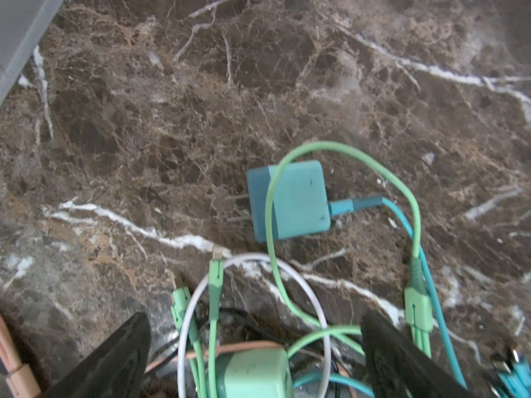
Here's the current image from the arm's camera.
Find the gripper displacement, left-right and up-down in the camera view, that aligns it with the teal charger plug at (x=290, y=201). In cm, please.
2 cm right, 3 cm up.

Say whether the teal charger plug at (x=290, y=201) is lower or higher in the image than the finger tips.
Higher.

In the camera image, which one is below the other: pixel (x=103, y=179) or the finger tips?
The finger tips.

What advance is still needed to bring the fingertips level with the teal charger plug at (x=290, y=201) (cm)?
5 cm.

